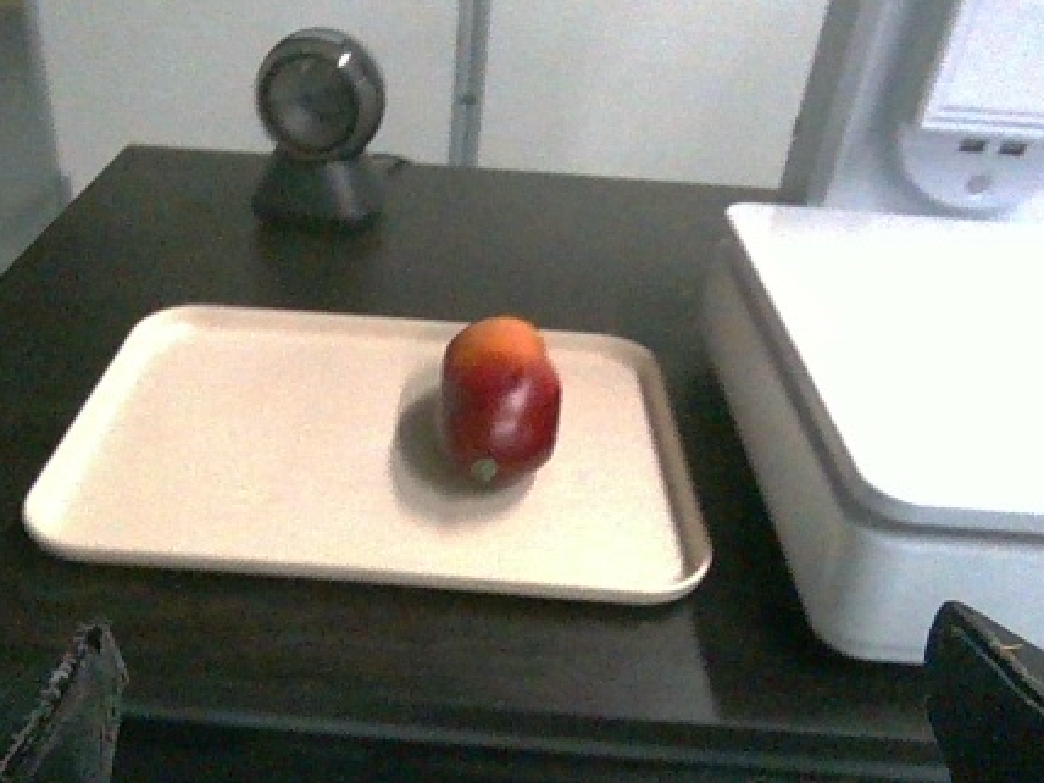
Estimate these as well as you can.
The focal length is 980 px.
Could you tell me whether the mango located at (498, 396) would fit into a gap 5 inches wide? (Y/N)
Y.
